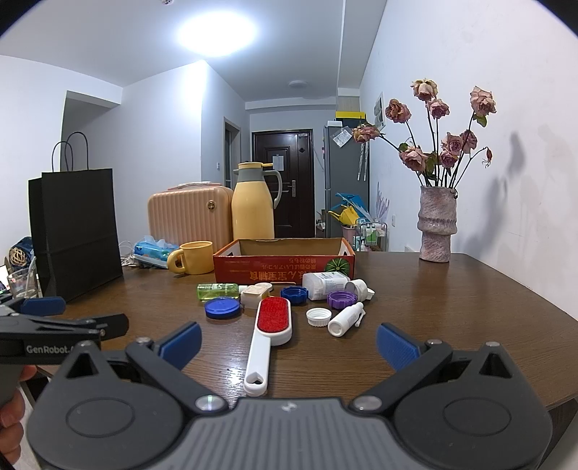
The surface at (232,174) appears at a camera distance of 4.245 meters.
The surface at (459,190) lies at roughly 0.916 meters from the camera.
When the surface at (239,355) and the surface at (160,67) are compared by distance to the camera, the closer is the surface at (239,355).
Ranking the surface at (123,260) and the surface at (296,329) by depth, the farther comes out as the surface at (123,260).
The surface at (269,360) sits 0.342 meters from the camera.
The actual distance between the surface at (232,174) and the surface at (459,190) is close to 3.896 meters.
